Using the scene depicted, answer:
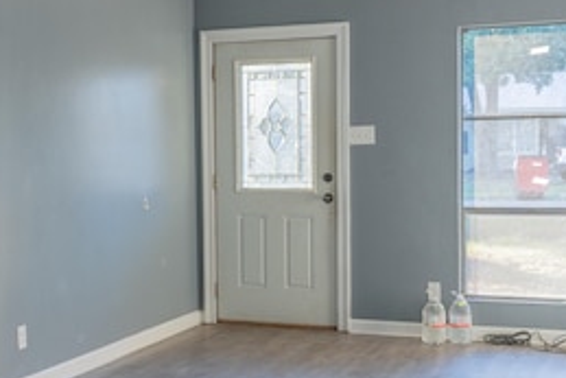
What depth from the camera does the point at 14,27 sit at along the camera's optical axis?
498 cm

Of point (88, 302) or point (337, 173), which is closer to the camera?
point (88, 302)

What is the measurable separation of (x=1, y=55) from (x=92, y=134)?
1016 mm

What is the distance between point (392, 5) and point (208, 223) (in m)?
2.04

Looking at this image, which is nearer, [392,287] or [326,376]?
[326,376]

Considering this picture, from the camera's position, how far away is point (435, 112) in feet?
22.0

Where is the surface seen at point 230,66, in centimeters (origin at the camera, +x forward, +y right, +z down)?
(722, -39, -90)

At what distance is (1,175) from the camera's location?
192 inches

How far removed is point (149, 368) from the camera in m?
5.78

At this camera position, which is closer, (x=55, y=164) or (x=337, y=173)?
(x=55, y=164)

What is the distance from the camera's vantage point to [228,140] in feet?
23.8

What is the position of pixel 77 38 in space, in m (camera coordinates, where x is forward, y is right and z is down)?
(5.61, -1.19, -0.88)

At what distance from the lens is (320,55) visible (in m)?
7.01

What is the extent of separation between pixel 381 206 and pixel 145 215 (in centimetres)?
164

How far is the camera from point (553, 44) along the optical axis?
259 inches

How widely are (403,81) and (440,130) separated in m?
0.41

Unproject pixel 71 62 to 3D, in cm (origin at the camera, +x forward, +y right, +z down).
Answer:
(553, -122, -73)

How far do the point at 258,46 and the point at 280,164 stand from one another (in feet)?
2.85

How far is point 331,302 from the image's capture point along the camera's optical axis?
23.3 ft

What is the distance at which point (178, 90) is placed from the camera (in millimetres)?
6968

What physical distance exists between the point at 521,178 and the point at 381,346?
1.43 m
